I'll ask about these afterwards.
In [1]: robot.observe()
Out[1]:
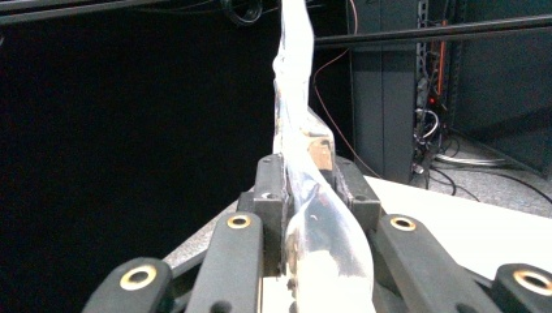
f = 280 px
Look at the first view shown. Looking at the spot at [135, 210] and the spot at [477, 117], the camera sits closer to the spot at [135, 210].
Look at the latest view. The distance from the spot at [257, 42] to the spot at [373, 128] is sixty-three centimetres.
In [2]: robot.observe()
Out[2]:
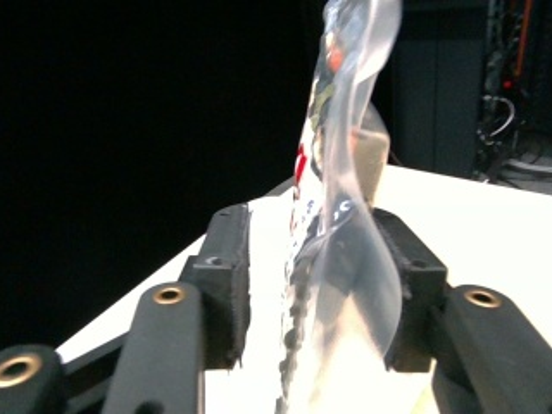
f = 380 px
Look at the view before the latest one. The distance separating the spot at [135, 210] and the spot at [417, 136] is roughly one hundred twenty-five centimetres.
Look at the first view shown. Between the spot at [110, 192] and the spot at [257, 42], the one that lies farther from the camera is the spot at [257, 42].
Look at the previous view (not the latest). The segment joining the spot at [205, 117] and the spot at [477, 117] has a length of one hundred thirty-six centimetres.
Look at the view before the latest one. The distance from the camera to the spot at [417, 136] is one hundred thirty-seven centimetres.
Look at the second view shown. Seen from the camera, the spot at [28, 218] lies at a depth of seventy-three centimetres.
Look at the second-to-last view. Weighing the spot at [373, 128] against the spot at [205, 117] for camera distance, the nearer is the spot at [205, 117].
